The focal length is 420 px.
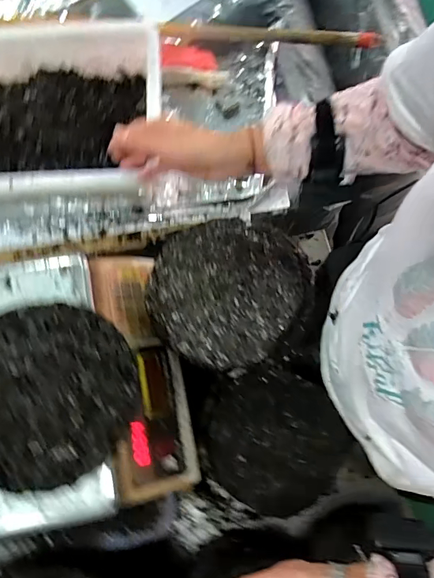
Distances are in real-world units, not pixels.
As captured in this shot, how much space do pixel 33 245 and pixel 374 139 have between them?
52.8 centimetres

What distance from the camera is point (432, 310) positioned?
277 mm

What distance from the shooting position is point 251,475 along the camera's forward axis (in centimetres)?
64.6

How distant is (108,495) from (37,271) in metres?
0.298

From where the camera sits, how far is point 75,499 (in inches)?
19.56

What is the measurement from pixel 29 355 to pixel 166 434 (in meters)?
0.216

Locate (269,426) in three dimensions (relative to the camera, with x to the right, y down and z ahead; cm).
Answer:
(8.3, 21.5, 65.9)

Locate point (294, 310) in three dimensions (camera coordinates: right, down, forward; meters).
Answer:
(0.104, 0.028, 0.566)

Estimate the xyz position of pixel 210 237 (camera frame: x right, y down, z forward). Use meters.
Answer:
(-0.009, -0.073, 0.602)

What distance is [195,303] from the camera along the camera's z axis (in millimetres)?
581

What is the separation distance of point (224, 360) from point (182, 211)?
0.860 ft

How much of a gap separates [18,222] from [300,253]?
450 mm

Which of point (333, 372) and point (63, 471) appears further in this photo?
point (333, 372)

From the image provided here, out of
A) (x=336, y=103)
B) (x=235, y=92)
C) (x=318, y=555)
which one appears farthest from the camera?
(x=235, y=92)

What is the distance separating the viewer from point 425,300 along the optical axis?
0.927ft

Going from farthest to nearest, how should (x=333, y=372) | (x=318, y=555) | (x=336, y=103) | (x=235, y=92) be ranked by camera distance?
(x=235, y=92)
(x=318, y=555)
(x=333, y=372)
(x=336, y=103)

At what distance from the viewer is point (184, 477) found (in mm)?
582

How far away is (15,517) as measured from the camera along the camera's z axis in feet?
1.627

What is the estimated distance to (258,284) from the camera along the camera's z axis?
58.1 cm

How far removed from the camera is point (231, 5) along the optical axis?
2.641 feet

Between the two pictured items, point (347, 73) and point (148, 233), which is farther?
point (347, 73)

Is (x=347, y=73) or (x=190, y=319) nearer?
(x=190, y=319)

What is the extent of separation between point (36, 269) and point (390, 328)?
1.485 ft
